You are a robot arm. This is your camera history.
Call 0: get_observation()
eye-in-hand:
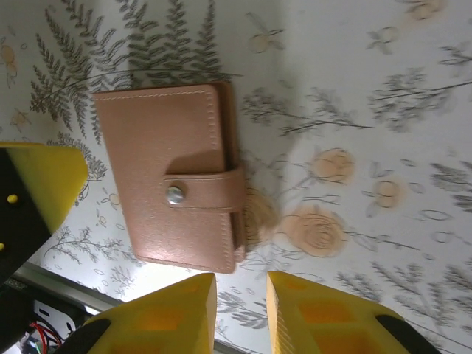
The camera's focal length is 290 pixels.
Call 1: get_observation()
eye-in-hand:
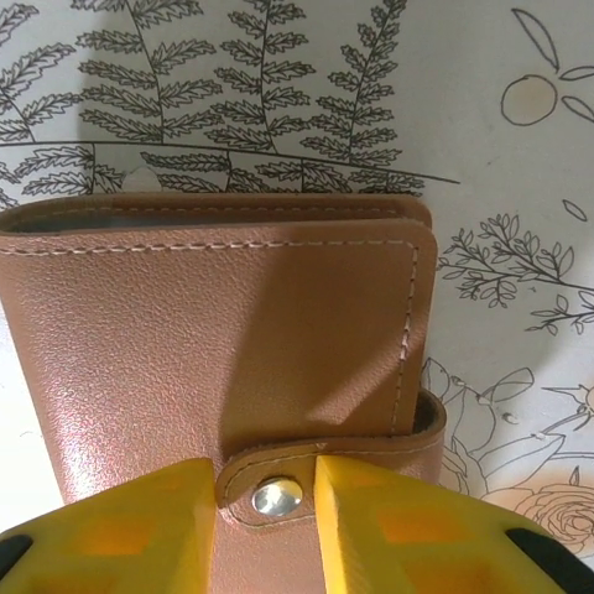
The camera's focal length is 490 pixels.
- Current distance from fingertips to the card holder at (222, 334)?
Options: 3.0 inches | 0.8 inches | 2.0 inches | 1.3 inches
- 1.3 inches
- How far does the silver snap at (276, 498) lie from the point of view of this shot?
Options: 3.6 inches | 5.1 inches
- 3.6 inches
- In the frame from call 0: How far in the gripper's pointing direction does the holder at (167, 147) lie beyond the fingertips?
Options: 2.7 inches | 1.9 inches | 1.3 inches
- 2.7 inches
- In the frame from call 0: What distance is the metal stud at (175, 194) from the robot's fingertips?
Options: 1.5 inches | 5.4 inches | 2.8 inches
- 2.8 inches
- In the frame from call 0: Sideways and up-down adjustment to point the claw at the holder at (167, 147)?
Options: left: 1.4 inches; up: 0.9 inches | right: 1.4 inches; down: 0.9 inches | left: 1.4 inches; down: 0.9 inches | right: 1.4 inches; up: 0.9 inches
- left: 1.4 inches; up: 0.9 inches
